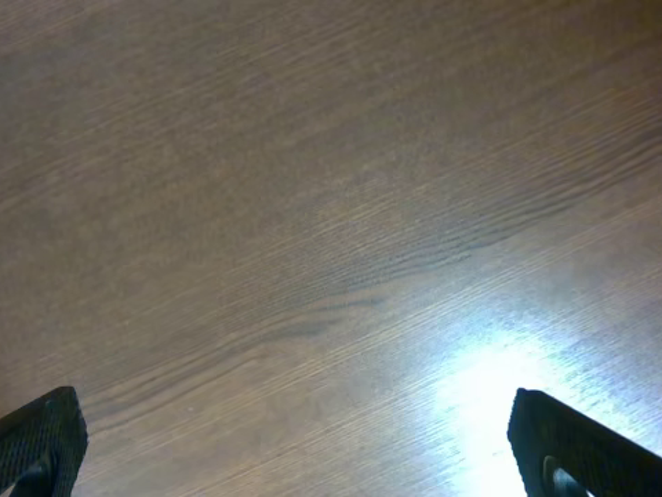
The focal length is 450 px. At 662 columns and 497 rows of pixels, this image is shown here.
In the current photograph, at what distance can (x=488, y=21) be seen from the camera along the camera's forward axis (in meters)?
0.351

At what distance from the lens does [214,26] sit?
32.0cm

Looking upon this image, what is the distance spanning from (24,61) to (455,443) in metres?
0.430

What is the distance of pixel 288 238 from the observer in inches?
13.11

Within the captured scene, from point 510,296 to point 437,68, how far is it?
185 mm

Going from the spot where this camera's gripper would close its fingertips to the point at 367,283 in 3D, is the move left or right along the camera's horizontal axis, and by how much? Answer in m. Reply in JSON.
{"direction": "right", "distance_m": 0.034}

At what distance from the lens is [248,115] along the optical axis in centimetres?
32.6

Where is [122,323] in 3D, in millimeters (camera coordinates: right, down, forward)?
(-153, 55, 316)

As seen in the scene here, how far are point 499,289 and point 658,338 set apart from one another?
0.144 m

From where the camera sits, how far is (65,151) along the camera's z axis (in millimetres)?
306

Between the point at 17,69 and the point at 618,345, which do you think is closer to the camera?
the point at 17,69

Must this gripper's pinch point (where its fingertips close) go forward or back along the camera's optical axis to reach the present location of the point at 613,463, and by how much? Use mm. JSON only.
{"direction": "back", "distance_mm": 26}

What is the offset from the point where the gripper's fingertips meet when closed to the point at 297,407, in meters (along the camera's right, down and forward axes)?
(-0.019, 0.086, 0.243)

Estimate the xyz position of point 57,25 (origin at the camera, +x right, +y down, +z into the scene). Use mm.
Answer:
(-195, -159, 303)

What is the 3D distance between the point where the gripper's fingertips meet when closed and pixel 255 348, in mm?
245

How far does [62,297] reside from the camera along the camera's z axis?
309 mm

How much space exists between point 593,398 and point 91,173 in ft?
1.402

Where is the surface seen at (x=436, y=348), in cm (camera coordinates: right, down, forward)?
(8.1, 7.7, 35.3)

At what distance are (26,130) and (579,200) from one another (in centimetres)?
42.1

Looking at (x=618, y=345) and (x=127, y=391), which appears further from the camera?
(x=618, y=345)

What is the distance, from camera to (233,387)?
0.330 metres

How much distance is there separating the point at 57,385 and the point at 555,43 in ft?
1.505

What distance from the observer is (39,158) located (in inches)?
11.96

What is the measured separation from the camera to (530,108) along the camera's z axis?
359 mm

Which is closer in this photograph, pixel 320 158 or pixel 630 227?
pixel 320 158
